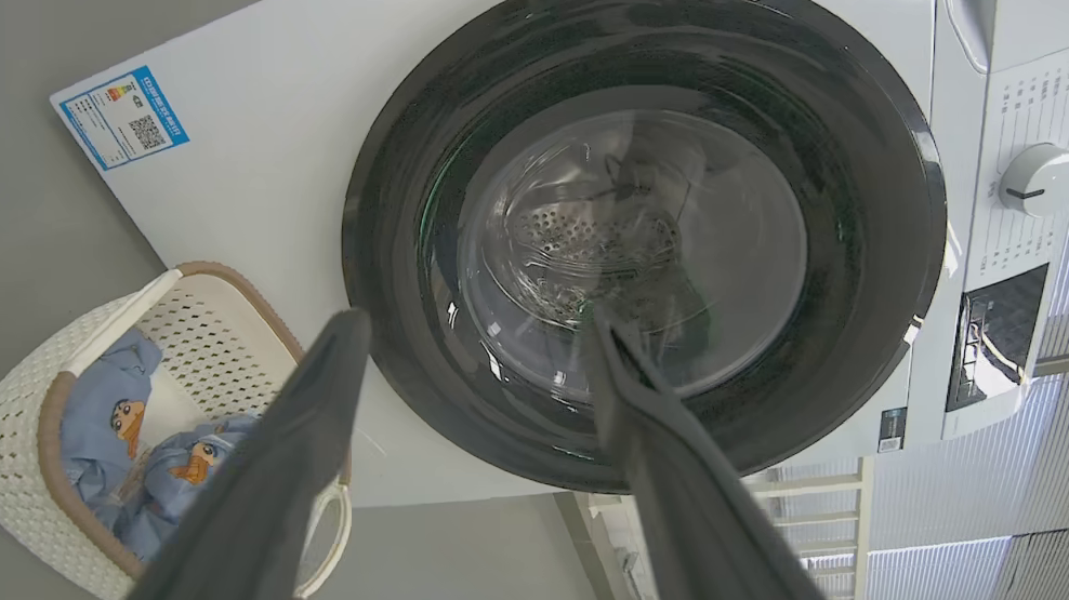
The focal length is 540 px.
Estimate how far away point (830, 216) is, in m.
0.392
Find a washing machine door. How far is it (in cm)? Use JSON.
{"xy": [447, 176], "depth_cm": 41.0}
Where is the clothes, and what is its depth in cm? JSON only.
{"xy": [96, 425], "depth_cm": 37.6}
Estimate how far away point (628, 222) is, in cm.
48.3
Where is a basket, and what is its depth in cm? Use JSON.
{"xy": [2, 457], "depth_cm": 31.9}
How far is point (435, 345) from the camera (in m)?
0.475
